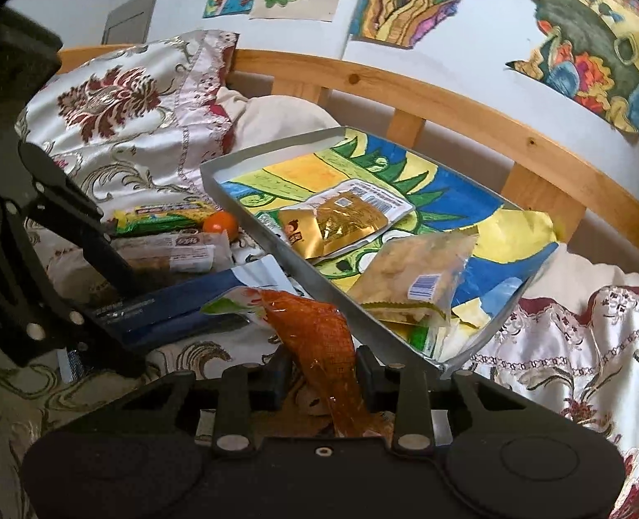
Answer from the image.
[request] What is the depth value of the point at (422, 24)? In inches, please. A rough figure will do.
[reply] 15 inches
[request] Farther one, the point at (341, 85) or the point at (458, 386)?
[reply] the point at (341, 85)
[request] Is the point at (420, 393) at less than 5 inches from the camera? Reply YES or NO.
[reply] YES
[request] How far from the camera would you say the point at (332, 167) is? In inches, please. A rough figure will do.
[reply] 17 inches
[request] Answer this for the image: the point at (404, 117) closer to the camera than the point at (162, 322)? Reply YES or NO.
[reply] NO
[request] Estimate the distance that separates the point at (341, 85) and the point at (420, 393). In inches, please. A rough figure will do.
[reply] 20 inches
